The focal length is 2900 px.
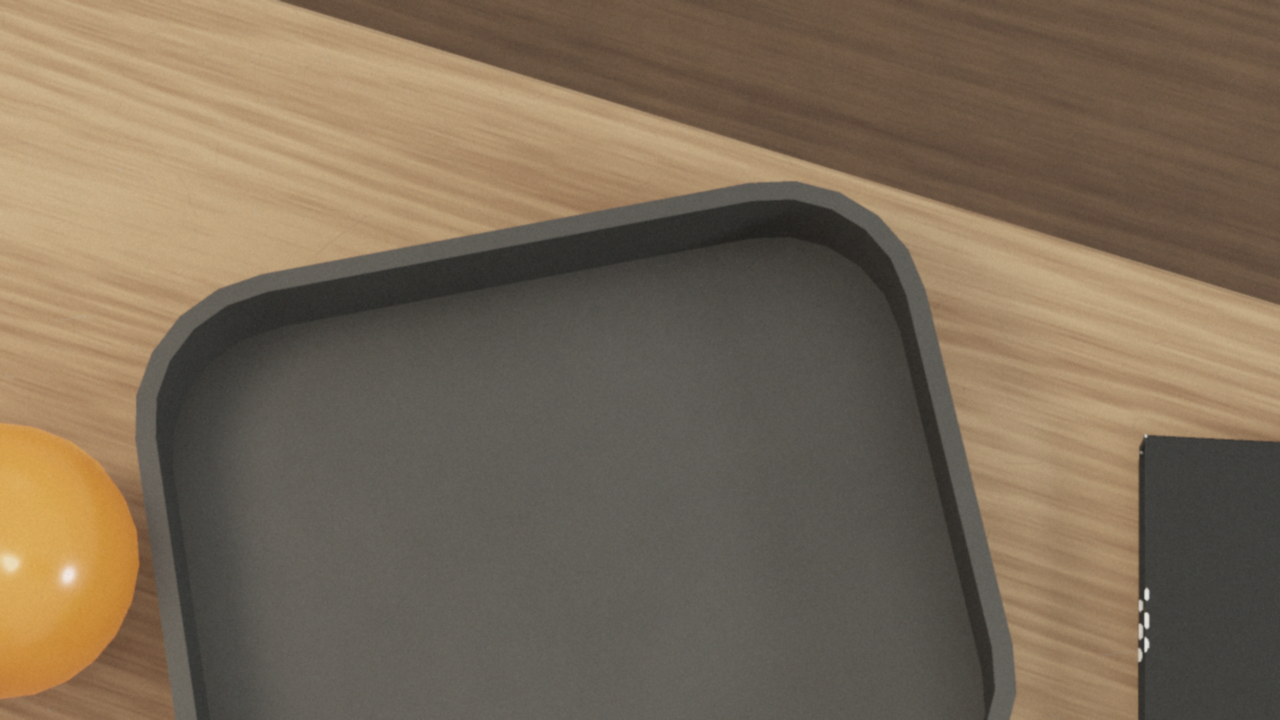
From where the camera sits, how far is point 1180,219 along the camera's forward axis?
6.046 ft

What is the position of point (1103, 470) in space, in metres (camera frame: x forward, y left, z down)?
(0.850, -0.136, 0.032)

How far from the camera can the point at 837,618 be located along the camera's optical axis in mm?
834

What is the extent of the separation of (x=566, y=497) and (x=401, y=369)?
0.064 meters

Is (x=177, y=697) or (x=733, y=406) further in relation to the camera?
(x=733, y=406)

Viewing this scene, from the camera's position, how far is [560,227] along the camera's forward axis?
84.4cm

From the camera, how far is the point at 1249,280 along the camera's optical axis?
1828mm

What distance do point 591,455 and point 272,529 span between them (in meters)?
0.096

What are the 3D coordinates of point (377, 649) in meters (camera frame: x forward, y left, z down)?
(0.833, 0.075, 0.083)

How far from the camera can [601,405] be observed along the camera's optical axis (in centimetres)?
85.7

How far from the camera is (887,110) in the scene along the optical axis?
73.70 inches

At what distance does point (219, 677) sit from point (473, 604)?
7.6 centimetres

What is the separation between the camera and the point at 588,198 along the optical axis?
2.895 ft

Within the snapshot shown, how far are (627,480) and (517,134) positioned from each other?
11.7cm

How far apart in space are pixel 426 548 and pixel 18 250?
0.159 m

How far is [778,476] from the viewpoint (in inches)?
33.40

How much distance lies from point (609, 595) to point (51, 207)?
0.693 feet

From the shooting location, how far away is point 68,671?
0.800 meters

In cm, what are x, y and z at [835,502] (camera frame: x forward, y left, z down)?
(84.5, -5.7, 4.2)

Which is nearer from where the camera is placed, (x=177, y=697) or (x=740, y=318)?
(x=177, y=697)
